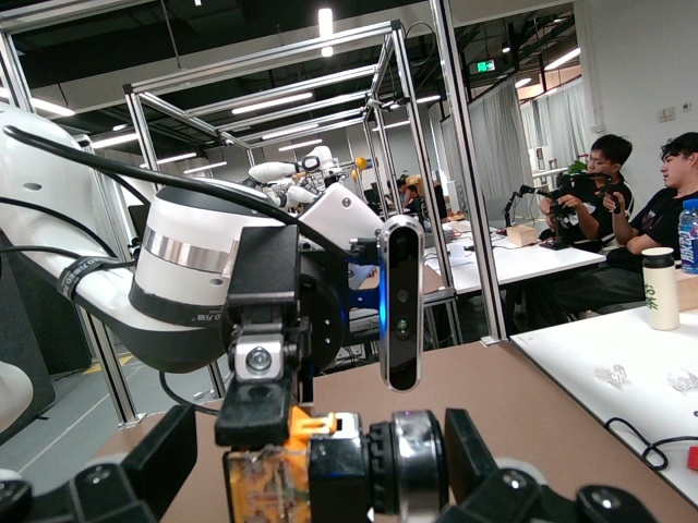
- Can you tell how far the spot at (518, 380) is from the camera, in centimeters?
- 102.4 cm.
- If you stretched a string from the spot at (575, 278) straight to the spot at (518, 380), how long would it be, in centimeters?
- 132.2 cm.
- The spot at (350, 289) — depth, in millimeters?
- 285 mm.
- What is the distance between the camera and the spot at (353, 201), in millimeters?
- 282 mm.
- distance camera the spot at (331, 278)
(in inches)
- 10.8 in.
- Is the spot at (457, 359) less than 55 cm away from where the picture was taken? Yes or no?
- No.
